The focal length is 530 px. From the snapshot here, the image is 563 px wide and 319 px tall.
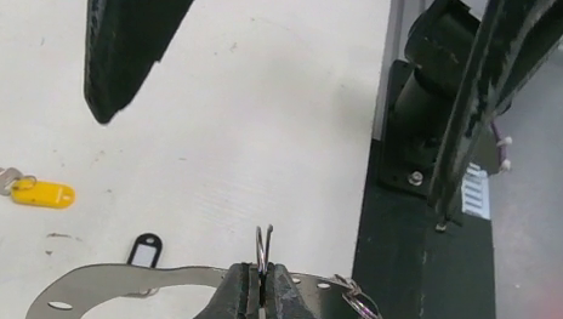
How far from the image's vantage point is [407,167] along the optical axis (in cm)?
53.1

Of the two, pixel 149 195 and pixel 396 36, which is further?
pixel 396 36

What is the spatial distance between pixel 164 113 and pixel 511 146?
0.388 meters

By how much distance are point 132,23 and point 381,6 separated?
629mm

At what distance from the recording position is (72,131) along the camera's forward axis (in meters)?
0.469

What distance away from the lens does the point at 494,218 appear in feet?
1.723

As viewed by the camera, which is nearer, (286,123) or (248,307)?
(248,307)

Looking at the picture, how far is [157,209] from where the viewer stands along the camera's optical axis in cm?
43.5

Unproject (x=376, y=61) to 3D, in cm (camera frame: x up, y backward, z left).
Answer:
(11.5, -64.2, -11.2)

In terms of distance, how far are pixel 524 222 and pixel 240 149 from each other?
29.5 centimetres

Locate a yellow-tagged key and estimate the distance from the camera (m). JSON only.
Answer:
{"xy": [29, 188], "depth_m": 0.415}

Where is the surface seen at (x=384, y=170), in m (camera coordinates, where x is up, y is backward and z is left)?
(-0.012, -0.521, -0.100)

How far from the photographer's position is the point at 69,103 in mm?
488

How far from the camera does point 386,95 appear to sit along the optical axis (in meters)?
0.601

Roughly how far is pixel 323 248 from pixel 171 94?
0.707 ft

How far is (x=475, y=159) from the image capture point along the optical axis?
1.893 ft

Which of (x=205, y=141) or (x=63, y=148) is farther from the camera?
(x=205, y=141)

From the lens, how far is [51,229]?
1.313 feet
